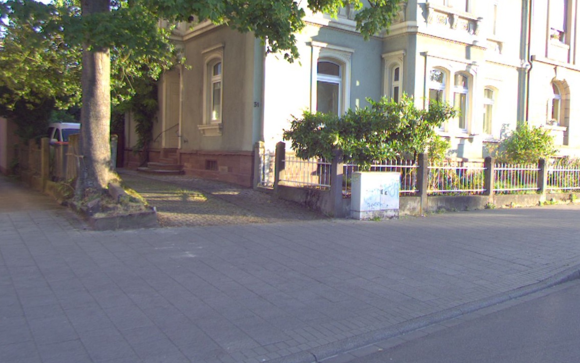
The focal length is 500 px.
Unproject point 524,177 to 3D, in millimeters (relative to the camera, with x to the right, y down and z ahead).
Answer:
(7664, -124, 16019)

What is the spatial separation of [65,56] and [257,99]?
4619 millimetres

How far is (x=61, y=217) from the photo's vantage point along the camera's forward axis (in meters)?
8.80

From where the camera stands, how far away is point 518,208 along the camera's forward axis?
13024mm

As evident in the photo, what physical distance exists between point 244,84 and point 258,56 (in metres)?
0.86

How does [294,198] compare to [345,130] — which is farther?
[294,198]

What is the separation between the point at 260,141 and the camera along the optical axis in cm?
1321

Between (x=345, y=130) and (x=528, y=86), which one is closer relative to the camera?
(x=345, y=130)

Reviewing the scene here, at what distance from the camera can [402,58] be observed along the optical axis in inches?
594

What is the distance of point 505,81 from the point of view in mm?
19254

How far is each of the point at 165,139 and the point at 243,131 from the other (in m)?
6.57

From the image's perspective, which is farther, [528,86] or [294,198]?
[528,86]

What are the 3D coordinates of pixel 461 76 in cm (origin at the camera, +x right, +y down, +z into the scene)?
(596, -352, 1706)

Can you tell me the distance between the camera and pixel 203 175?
16330mm

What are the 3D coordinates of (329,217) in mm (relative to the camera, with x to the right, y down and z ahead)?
(813, 704, 10297)

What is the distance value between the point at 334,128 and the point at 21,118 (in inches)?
575

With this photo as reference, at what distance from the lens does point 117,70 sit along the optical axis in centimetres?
1146

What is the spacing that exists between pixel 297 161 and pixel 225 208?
424 centimetres

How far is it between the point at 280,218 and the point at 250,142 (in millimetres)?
4051

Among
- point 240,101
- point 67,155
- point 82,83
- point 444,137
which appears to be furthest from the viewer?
point 444,137

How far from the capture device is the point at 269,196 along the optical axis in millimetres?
12100

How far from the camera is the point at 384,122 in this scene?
10897 mm

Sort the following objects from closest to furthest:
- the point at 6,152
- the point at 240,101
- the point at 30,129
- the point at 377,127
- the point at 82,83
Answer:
the point at 82,83 < the point at 377,127 < the point at 240,101 < the point at 30,129 < the point at 6,152
